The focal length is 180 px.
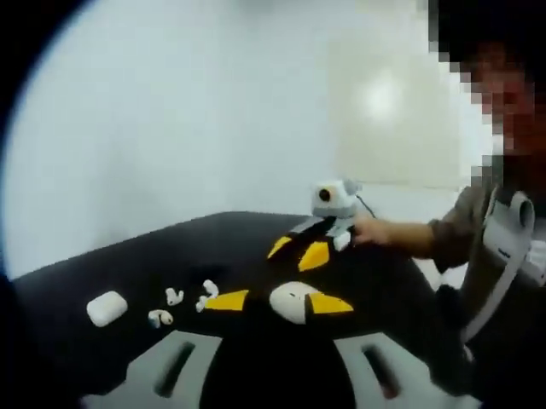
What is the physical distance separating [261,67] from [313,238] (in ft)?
2.68

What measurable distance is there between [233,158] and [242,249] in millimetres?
549

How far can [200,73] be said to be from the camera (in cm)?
52.8

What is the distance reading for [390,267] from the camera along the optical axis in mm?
260

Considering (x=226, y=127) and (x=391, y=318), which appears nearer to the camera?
(x=391, y=318)

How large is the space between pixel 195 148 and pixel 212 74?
353mm

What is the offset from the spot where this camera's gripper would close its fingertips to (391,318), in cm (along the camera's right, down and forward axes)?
(12.5, 6.9, 1.9)

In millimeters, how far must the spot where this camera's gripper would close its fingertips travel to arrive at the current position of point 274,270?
161

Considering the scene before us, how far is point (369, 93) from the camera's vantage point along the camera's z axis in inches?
21.97

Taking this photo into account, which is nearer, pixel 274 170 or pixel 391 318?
pixel 391 318

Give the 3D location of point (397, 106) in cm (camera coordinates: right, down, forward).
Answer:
(48.0, -42.2, 52.9)

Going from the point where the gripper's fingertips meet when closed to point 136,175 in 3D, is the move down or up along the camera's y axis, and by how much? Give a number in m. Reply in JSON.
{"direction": "up", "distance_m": 0.149}

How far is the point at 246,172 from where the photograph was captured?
2.601ft

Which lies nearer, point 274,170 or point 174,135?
point 174,135

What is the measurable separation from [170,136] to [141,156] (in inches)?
5.15

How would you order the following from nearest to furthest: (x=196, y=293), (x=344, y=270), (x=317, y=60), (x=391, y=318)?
1. (x=391, y=318)
2. (x=196, y=293)
3. (x=344, y=270)
4. (x=317, y=60)

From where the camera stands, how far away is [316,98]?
2.093ft

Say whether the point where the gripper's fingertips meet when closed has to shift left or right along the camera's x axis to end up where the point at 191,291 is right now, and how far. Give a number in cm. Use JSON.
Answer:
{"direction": "left", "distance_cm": 11.5}

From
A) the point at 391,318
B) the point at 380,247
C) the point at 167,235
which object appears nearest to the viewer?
the point at 391,318

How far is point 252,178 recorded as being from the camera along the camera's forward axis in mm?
791

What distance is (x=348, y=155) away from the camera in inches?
25.56

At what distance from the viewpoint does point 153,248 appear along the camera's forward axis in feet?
1.12

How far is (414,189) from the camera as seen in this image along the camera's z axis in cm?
57.7

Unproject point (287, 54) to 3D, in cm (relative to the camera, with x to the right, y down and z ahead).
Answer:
(3.8, -72.8, 61.2)

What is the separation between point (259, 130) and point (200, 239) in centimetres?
53.6

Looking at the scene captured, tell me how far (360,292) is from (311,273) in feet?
0.28

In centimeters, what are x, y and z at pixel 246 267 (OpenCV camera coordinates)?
(-5.5, 9.6, 28.9)
